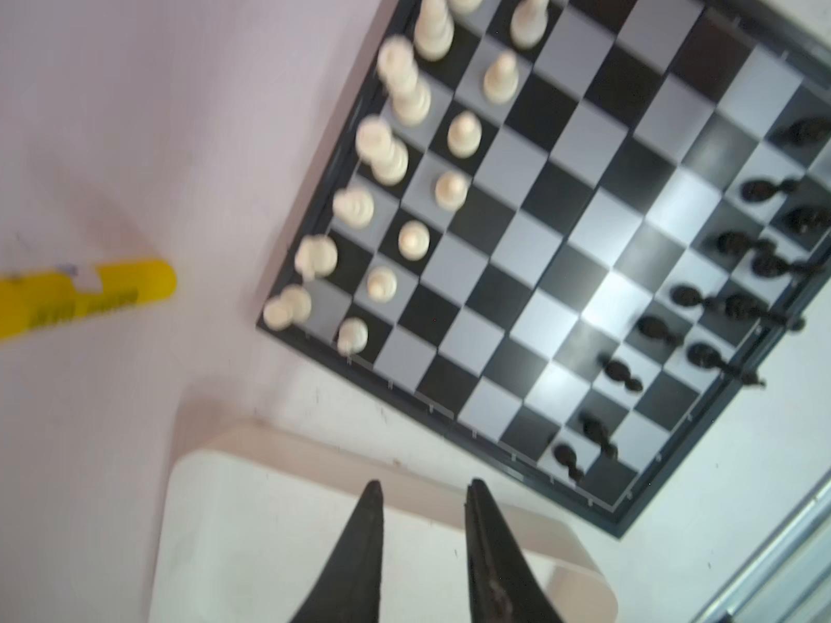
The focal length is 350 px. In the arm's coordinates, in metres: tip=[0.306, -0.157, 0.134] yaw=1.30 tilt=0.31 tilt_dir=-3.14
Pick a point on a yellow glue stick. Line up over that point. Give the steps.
Yellow glue stick: at (43, 301)
Where the gripper would land: (433, 368)
Offset right in the image ~ -0.160 m
Offset up in the image ~ 0.043 m
Image right, in the arm's axes = (cos(yaw), sin(yaw)) = (cos(1.30), sin(1.30)) = (0.267, 0.964)
Image up, in the arm's axes = (-sin(yaw), cos(yaw)) = (-0.964, 0.267)
Move = offset right * image right + offset up * image up = -0.160 * (0.267, 0.964) + 0.043 * (-0.964, 0.267) = (-0.084, -0.143) m
Target = tip + move = (0.306, -0.157) + (-0.084, -0.143) = (0.222, -0.300) m
Distance to move = sqrt((-0.084)**2 + (-0.143)**2) = 0.166 m
Lined up before the move (within 0.02 m)? 0.166 >= 0.02, so no
